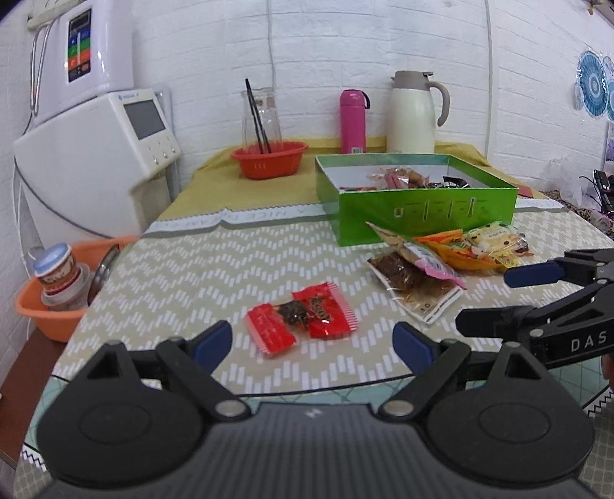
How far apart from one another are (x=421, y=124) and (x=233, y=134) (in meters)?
0.501

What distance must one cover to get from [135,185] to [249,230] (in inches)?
13.46

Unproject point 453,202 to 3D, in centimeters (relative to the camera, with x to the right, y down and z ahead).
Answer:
(17.8, -6.9, 33.7)

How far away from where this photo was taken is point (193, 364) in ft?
0.256

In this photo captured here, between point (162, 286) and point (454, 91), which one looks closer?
point (162, 286)

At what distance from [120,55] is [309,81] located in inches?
19.90

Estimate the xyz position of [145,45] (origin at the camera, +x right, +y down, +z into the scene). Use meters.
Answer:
(-0.482, -0.594, 0.530)

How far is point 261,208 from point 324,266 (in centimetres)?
20.6

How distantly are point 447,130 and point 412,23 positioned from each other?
13.87 inches

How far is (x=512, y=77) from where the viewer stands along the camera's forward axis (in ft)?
2.125

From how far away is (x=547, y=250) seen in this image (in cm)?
32.0

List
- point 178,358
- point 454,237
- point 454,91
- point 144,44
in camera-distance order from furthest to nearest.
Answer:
point 454,91, point 144,44, point 454,237, point 178,358

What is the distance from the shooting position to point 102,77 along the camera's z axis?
402 mm

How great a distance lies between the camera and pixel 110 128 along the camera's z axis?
443mm

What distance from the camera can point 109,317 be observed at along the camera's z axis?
247mm

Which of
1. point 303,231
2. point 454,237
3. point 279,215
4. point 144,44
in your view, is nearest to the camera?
point 454,237

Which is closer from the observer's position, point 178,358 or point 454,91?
point 178,358

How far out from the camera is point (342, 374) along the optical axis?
197mm

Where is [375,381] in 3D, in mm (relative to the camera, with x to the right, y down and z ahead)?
(43, 91, 189)

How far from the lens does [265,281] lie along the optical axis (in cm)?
29.9

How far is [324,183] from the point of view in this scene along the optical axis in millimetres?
416

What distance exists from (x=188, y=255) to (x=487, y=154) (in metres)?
0.925

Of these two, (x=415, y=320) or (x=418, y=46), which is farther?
(x=418, y=46)
